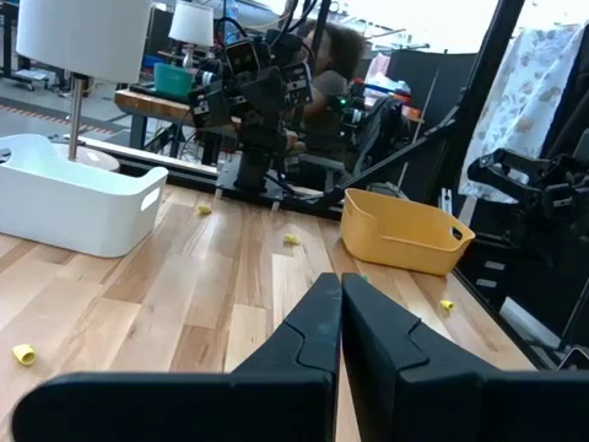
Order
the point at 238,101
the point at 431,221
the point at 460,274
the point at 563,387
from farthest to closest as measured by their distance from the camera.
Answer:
the point at 431,221 > the point at 460,274 > the point at 238,101 > the point at 563,387

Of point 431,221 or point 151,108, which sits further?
point 151,108

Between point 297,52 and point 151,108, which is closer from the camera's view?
point 297,52

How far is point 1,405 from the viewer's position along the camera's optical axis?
0.263 metres

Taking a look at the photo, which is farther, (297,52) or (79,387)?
(297,52)

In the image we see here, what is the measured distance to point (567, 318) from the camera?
2.389 metres

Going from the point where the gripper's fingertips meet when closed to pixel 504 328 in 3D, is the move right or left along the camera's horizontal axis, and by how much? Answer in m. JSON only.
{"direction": "right", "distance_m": 0.274}

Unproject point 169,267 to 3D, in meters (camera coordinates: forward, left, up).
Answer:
(0.472, 0.146, -0.054)

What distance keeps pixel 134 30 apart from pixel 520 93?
258.1 centimetres

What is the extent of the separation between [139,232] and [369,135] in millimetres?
1829

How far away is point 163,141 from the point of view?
257.5 centimetres

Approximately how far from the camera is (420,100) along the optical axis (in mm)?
4208

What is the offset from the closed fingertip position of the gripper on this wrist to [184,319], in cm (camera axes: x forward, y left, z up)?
(28.1, 12.0, -7.7)

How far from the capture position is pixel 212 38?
2.393 metres

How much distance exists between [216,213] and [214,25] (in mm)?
2083

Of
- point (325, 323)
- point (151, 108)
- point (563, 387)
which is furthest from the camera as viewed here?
point (151, 108)

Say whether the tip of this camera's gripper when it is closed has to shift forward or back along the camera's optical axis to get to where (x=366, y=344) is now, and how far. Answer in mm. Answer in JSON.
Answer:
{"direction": "back", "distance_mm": 33}

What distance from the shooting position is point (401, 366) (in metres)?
0.059

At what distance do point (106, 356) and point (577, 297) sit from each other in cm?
278.9

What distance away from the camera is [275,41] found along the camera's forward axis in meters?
0.605

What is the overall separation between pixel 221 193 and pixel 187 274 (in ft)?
0.969

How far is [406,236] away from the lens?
73.4 centimetres

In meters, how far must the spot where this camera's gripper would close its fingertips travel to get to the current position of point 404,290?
0.483

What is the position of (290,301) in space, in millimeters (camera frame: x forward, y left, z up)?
(469, 5, -95)

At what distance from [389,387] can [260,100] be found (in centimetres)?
51.7

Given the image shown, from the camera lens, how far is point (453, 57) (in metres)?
3.794

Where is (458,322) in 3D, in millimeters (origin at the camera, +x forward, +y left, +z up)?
(516, -217, -134)
